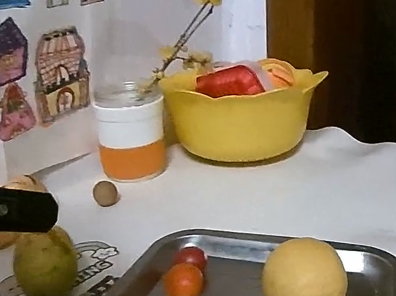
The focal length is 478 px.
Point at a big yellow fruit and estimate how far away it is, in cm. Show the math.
Pixel: (303, 280)
Opposite edges: (261, 286), (346, 273)
Size in the image = √((346 − 261)² + (286 − 273)²) = 86 px
Real size ≈ 5.6 cm
Depth = focal length × real size / size in the image = 478 × 5.6 / 86 = 31.1 cm
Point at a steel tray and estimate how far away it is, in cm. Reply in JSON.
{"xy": [392, 277], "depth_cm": 34.0}
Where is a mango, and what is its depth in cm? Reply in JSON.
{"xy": [46, 264], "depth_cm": 31.2}
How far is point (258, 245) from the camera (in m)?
0.392
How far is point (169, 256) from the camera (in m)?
0.386
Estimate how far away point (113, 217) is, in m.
0.465
